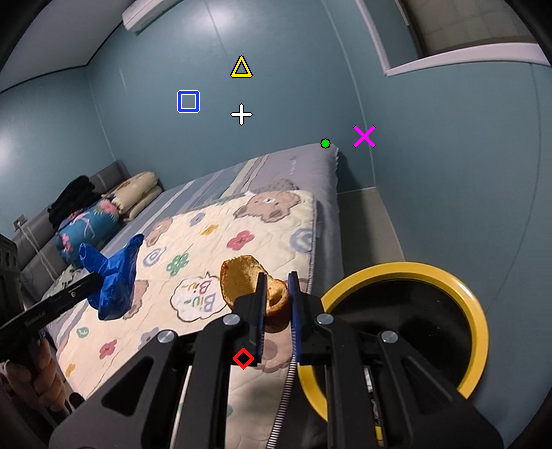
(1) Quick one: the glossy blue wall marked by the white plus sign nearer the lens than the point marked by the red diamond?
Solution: No.
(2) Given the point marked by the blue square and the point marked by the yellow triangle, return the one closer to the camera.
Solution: The point marked by the yellow triangle.
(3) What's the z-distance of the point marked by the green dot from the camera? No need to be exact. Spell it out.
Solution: One hundred forty-nine centimetres.
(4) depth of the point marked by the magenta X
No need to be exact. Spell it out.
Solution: One hundred forty-two centimetres.
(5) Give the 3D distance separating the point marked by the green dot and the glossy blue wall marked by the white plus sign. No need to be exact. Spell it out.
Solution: Seventy-one centimetres.
